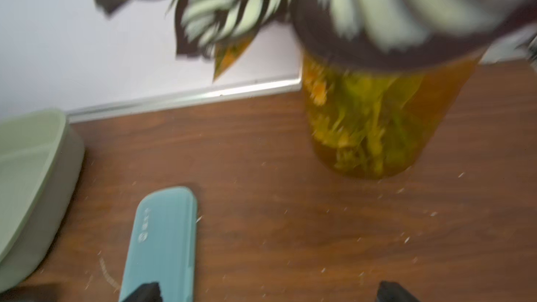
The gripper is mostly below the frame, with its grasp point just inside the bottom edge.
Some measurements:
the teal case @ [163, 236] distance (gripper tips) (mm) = 213
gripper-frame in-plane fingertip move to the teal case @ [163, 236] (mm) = 105 left / 111 down
